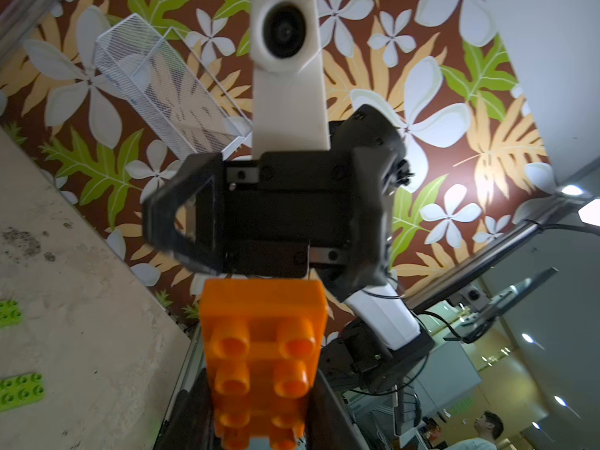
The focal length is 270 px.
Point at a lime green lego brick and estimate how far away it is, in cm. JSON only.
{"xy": [2, 394], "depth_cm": 31.0}
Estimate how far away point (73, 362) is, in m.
0.407
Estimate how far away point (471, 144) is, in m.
0.619
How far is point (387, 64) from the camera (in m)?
0.577
